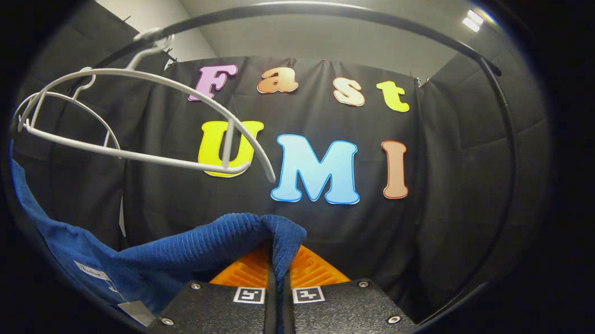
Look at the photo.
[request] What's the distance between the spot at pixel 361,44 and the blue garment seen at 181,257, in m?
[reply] 2.62
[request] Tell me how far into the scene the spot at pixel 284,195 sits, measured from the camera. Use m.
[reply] 0.70
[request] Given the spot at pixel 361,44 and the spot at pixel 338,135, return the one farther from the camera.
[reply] spot at pixel 361,44
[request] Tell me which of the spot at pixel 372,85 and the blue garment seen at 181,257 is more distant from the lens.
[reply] spot at pixel 372,85
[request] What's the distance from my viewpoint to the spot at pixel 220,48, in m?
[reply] 1.93
